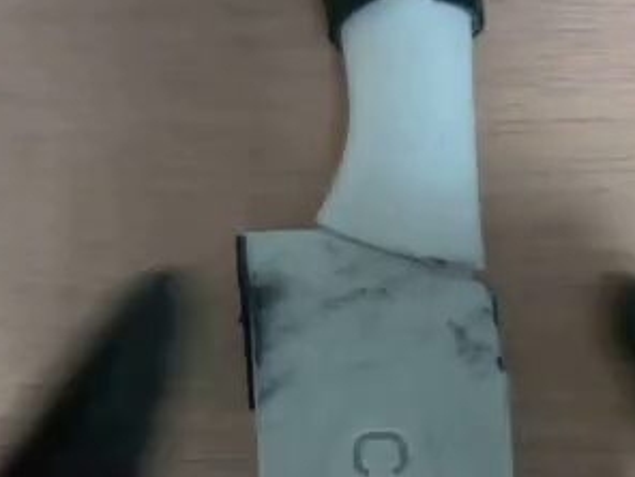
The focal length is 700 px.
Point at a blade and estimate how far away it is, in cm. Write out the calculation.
Pixel: (385, 422)
Endpoints: (260, 467), (508, 449)
Size in pixels = √((508 - 260)² + (467 - 449)²) = 249 px
Real size ≈ 4.3 cm
Depth = focal length · real size / size in pixels = 700 · 4.3 / 249 = 12.1 cm
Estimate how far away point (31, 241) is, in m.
0.15
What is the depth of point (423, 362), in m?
0.12
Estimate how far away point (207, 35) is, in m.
0.15
